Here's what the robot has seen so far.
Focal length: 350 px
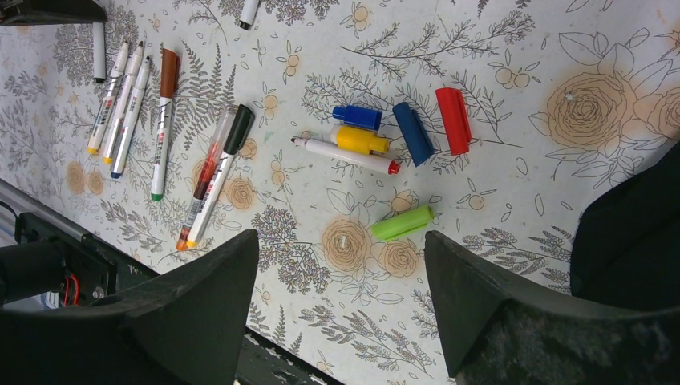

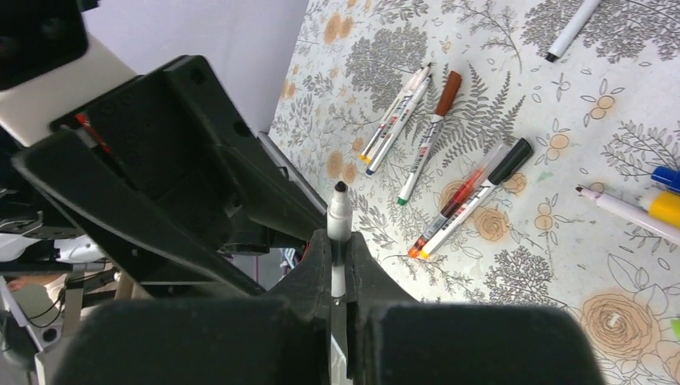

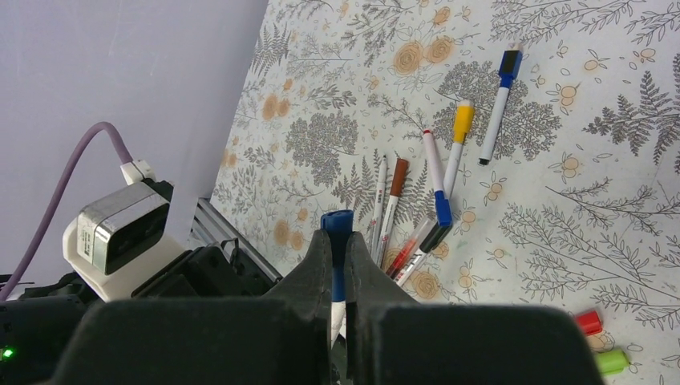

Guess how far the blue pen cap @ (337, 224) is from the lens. ~13.9cm.
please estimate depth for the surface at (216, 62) ~67.2cm.
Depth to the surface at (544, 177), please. ~28.7cm.
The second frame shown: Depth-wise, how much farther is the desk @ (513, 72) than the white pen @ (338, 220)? ~16.8cm.
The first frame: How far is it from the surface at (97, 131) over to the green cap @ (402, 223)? ~35.1cm.
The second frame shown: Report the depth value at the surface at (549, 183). ~25.8cm.
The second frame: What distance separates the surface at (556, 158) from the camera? ~25.5cm.
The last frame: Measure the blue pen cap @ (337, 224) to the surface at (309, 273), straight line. ~4.4cm.
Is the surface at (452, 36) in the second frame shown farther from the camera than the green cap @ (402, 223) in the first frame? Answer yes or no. Yes.
